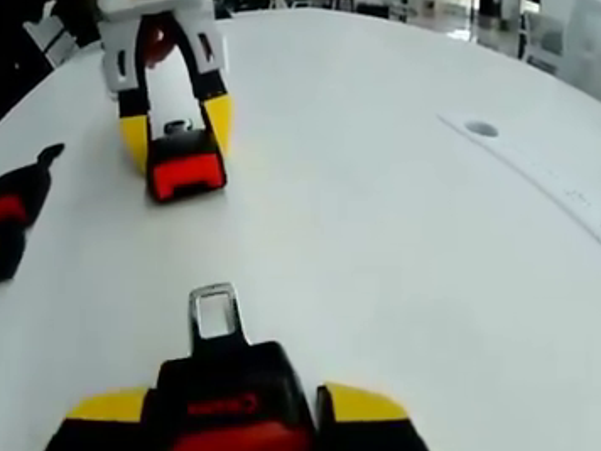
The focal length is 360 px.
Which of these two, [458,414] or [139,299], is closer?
[458,414]

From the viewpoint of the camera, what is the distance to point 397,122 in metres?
0.346

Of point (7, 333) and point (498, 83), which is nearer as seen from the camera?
point (7, 333)

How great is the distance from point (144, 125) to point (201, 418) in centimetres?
21.0

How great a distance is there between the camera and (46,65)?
83.4 cm

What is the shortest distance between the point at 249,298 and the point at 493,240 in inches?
6.20

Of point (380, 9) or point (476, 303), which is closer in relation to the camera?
point (476, 303)

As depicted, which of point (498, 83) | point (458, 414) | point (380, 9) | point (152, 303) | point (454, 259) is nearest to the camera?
point (458, 414)

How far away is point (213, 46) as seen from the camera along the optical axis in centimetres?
24.2

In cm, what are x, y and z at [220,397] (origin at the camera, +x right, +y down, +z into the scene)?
(-2.2, 5.2, 9.7)

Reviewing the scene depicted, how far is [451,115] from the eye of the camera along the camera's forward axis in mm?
372

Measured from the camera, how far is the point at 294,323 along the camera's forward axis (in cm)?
15.8

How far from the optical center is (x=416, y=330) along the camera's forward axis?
0.156 m

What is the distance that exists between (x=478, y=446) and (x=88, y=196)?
28.9 centimetres

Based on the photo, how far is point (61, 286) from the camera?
166 millimetres

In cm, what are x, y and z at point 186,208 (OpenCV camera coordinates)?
(-7.4, -1.1, 22.5)

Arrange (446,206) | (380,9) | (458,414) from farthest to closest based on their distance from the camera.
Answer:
(380,9) > (446,206) > (458,414)

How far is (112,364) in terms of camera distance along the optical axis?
133 millimetres

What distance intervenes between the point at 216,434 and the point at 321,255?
0.390 feet

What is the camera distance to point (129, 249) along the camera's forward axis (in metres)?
0.192

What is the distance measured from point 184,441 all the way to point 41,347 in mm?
105

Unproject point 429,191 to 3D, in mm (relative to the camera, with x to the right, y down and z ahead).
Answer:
(94, -24, 247)

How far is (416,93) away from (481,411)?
1.305 feet
